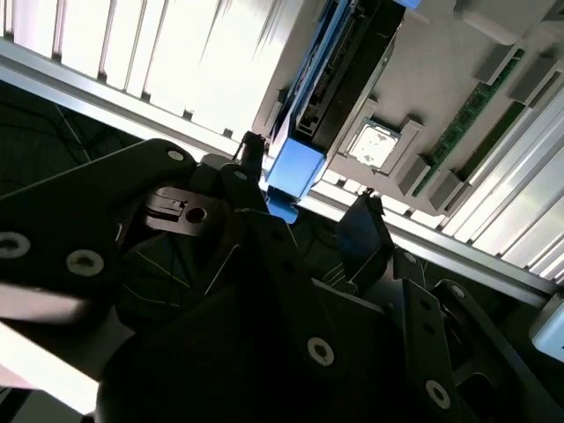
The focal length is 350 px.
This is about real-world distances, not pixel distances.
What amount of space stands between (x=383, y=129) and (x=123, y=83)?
0.755 ft

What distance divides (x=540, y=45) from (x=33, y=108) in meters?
1.362

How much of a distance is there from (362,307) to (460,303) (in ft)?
0.131

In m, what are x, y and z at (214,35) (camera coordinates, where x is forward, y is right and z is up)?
(0.283, -0.054, 0.142)

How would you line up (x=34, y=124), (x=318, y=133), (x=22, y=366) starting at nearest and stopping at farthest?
(x=22, y=366) → (x=318, y=133) → (x=34, y=124)

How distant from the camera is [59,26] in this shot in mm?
284

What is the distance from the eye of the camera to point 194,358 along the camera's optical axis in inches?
2.42

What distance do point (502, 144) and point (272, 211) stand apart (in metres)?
0.261

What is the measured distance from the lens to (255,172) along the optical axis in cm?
12.6

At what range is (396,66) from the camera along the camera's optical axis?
0.923ft

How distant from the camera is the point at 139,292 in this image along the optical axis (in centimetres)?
148.9

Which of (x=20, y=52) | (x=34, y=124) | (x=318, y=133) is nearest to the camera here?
(x=318, y=133)

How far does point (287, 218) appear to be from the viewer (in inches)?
6.73

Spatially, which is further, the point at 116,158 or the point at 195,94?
the point at 195,94

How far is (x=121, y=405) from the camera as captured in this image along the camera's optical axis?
0.051 meters

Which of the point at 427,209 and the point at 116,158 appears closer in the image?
the point at 116,158

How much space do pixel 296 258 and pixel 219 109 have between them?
25.6cm

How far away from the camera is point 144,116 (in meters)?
0.321

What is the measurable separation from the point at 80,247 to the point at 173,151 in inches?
1.87

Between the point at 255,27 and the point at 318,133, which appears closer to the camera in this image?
the point at 318,133

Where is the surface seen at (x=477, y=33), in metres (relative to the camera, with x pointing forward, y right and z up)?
(0.268, 0.153, 0.137)

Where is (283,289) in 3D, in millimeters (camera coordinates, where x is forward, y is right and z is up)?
(74, 1, -17)

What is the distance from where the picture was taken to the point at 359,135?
300 millimetres
